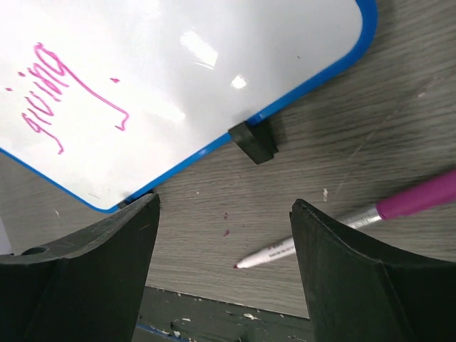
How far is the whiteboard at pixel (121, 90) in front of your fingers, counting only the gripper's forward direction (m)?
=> 0.066 metres.
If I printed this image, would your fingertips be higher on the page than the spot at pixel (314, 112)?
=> No.
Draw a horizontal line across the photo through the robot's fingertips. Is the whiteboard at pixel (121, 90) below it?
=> No.
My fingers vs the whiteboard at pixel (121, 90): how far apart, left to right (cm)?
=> Left: 6.4 centimetres.
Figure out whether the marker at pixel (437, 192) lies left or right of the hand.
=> Right.
